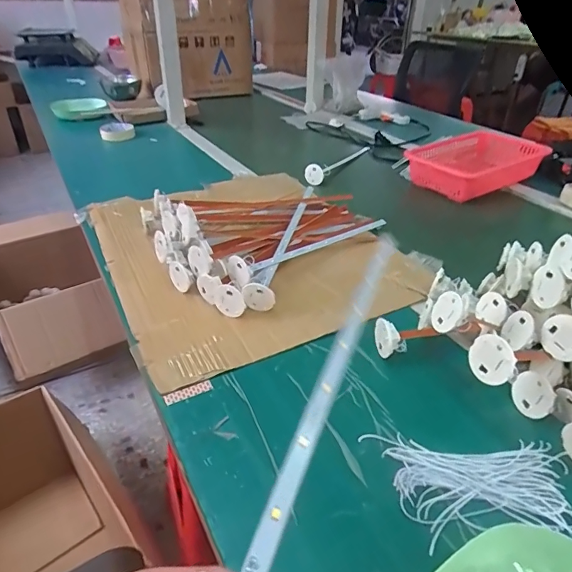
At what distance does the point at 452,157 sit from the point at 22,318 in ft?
4.086

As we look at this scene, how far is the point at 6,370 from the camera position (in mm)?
1544

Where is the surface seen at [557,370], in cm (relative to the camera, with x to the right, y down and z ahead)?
(24.7, 7.7, 40.4)

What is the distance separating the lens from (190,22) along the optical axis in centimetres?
153.2

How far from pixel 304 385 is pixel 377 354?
3.25 inches

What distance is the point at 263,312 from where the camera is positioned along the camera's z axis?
1.700 ft

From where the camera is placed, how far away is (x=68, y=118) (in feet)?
4.279

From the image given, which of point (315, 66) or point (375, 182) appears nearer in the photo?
point (375, 182)

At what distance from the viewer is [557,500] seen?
31.6cm

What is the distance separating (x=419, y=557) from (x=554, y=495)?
0.111m

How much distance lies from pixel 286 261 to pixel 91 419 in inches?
41.68

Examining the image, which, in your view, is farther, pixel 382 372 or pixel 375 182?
pixel 375 182

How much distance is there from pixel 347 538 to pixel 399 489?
53mm

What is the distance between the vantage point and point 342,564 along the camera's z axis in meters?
0.290

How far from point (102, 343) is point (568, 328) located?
1268 mm

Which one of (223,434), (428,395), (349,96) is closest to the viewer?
(223,434)

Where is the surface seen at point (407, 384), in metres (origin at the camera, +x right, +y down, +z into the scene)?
(0.121, 0.097, 0.438)

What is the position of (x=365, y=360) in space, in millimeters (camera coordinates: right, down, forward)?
(81, 76, 447)

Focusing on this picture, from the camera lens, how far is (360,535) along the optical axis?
30.5 centimetres

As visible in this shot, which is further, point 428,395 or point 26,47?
point 26,47

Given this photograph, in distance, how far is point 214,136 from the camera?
133.7cm

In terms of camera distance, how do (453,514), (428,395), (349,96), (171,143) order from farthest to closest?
(349,96) > (171,143) > (428,395) > (453,514)

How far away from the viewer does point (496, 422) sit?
399 mm
